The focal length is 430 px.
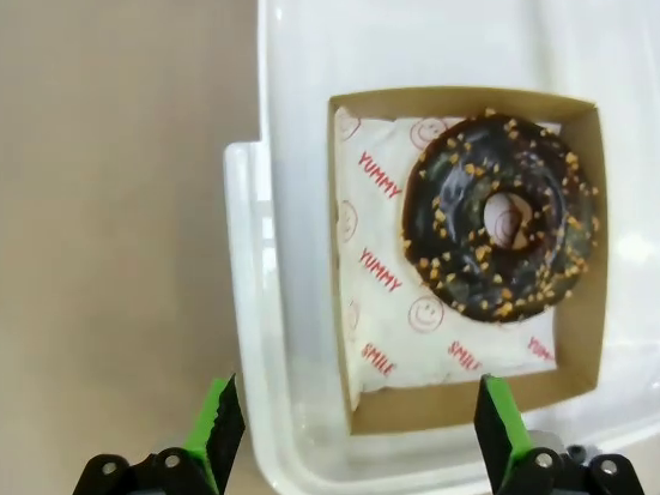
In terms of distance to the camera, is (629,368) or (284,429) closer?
(284,429)

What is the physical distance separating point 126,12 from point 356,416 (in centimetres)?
23.6

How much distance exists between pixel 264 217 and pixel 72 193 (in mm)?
110

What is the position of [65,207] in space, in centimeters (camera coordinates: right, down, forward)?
(-13.8, -2.2, 19.7)

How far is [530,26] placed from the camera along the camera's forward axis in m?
0.197

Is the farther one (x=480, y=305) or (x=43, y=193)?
(x=43, y=193)

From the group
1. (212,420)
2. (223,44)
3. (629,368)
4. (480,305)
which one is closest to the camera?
(212,420)

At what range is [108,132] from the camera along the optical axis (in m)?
0.195

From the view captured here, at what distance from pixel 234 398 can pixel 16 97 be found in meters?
0.209

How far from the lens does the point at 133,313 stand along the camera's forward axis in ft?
0.666

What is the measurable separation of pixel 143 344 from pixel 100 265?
0.046 metres

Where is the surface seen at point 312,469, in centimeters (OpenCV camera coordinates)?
(-0.9, 10.2, 18.2)

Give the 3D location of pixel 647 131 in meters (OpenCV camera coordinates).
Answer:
(0.191, -0.073, 0.206)

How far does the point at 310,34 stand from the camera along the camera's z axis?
0.625 ft

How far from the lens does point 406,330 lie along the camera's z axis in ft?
0.660

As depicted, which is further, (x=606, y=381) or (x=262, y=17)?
(x=606, y=381)

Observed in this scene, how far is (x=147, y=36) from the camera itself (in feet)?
0.631

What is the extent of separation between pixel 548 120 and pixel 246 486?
0.246 m

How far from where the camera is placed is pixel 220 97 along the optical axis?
0.197 meters

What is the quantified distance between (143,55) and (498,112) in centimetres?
17.6

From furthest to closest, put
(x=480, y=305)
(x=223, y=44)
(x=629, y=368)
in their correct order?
(x=629, y=368)
(x=223, y=44)
(x=480, y=305)

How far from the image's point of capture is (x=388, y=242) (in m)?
0.198

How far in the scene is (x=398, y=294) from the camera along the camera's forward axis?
200mm
